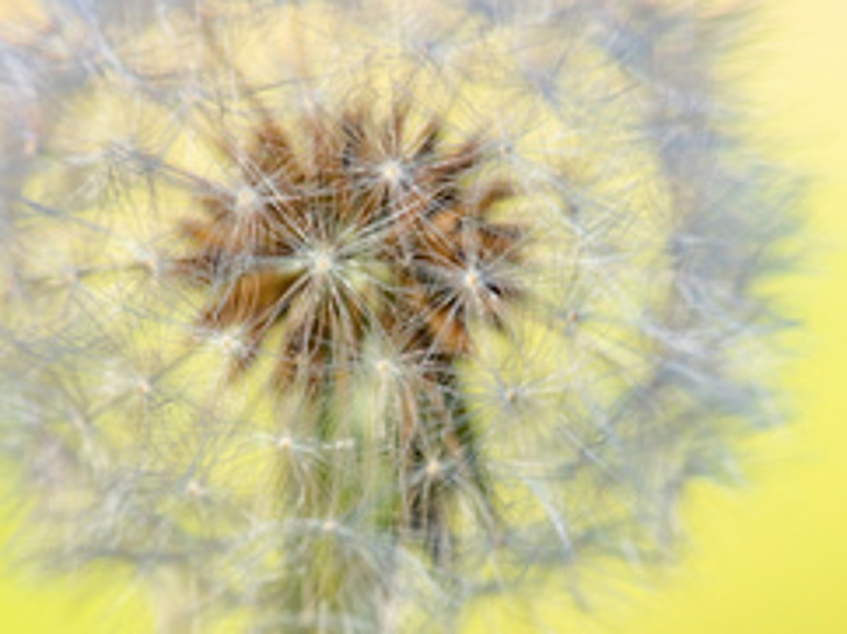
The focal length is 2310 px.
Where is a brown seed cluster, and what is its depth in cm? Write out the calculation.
Pixel: (362, 274)
Endpoints: (267, 117), (446, 544)
Apparent span = sqrt((446 - 267)**2 + (544 - 117)**2) = 463 px
Actual span ~ 2.2 cm
Depth = focal length * actual span / apparent span = 2310 * 2.2 / 463 = 11.0 cm
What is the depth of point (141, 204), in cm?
11.5
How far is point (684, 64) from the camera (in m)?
0.121
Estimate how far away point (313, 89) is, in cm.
11.2
